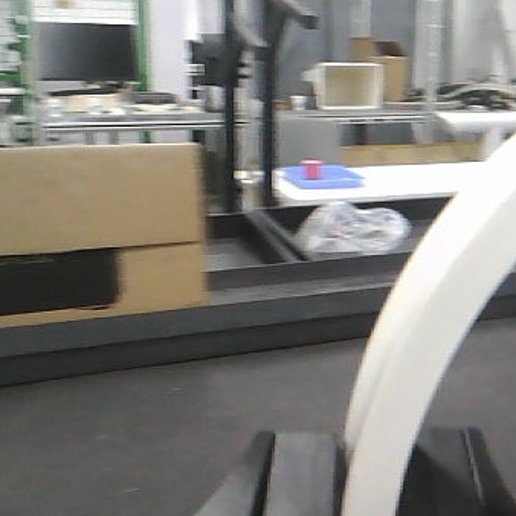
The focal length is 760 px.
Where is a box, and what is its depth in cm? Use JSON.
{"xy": [12, 237], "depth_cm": 88.7}
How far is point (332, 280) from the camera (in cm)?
129.0
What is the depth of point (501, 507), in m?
0.099
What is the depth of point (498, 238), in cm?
10.0
